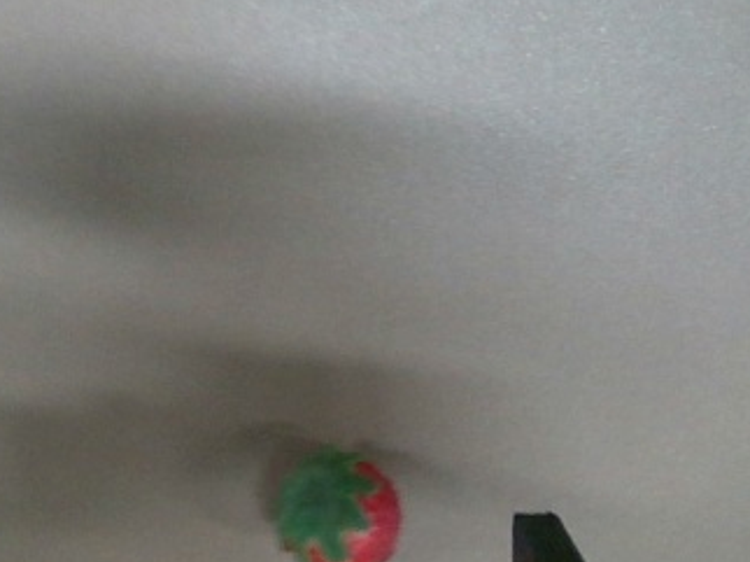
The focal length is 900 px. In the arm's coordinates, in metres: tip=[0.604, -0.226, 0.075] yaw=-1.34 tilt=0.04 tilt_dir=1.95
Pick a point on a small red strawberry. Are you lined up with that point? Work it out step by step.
Small red strawberry: pixel (336, 502)
Spot straight below the gripper: (275, 393)
Error right in the picture ≈ 0.016 m
Error up in the picture ≈ -0.019 m
Picture right, in the arm's axes = (cos(yaw), sin(yaw)) = (cos(-1.34), sin(-1.34)) = (0.229, -0.973)
Picture up, in the arm's axes = (-sin(yaw), cos(yaw)) = (0.973, 0.229)
Move = error right · picture right + error up · picture up = 0.016 · (0.229, -0.973) + (-0.019) · (0.973, 0.229) = (-0.015, -0.020) m
Goal = tip + move = (0.604, -0.226) + (-0.015, -0.020) = (0.589, -0.246) m
Distance to move = √((-0.015)² + (-0.020)²) = 0.025 m
Lined up (within 0.02 m)? 0.025 ≥ 0.02, so no
